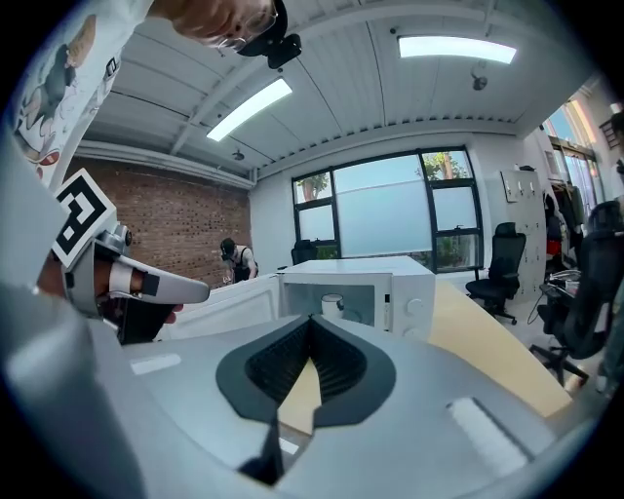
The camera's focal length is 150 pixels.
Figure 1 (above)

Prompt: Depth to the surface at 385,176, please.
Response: 2.23 m

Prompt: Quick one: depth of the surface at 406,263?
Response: 0.40 m

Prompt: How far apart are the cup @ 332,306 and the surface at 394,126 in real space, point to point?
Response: 2.78 m

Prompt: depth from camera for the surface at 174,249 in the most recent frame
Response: 1.94 m

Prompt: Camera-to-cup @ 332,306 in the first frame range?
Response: 0.45 m

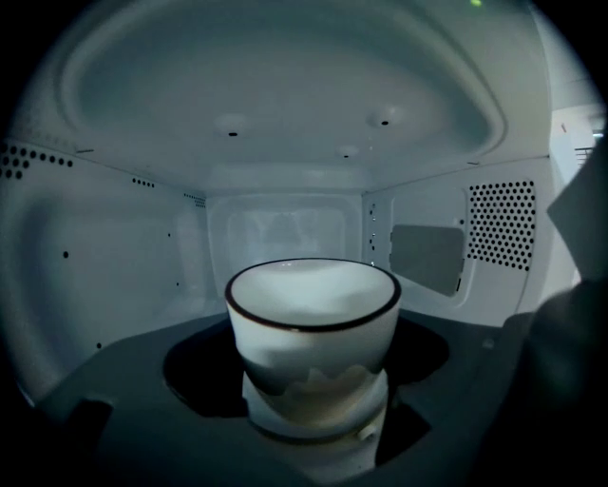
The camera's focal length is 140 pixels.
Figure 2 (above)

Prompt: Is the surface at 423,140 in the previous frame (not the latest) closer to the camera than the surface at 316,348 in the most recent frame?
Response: nope

